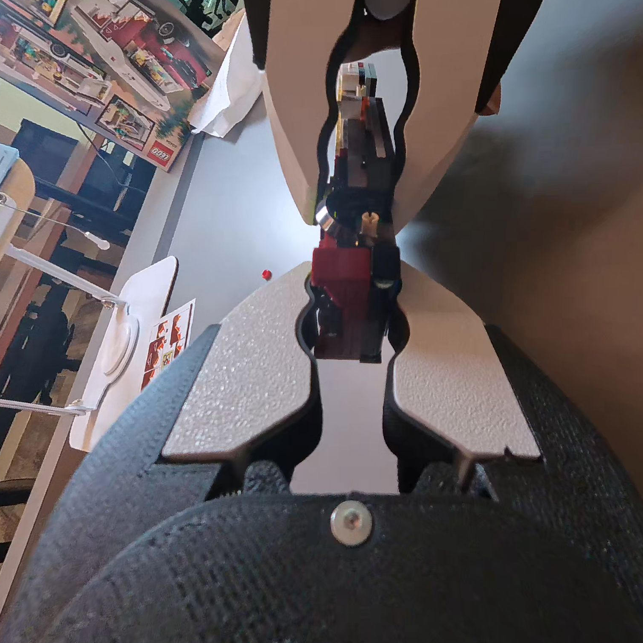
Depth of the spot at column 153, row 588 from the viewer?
4.9 cm
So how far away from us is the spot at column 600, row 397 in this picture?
11.4 cm
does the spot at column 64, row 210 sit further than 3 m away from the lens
nope
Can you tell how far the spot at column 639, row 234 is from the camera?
11.5 cm
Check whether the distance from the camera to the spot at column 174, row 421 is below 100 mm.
yep
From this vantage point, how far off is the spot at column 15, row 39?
43.8 cm
